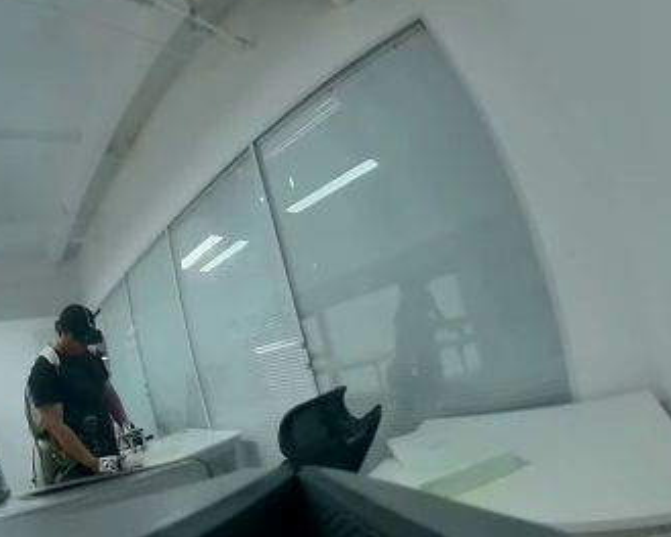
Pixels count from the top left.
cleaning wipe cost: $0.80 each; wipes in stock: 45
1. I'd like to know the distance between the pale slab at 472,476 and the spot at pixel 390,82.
Measured in 3D, the distance from the pale slab at 472,476 to the spot at pixel 390,82 is 1.5 metres.
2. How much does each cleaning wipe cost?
Each cleaning wipe costs $0.80.
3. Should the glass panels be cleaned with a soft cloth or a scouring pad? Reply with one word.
Cloth
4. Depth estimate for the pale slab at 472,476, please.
Measured from the camera, the pale slab at 472,476 is 0.6 metres away.
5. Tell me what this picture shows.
It is a tilted, wide-angle view of a white room where a person stands working at a table beside a long glass partition.
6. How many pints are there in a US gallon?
Eight pints
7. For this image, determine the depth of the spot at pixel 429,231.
Looking through the camera, the spot at pixel 429,231 is about 1.2 metres away.
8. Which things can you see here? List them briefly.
There is a person in dark clothes and a cap, white tables, a row of glass panels with blinds, and a black gripper part.
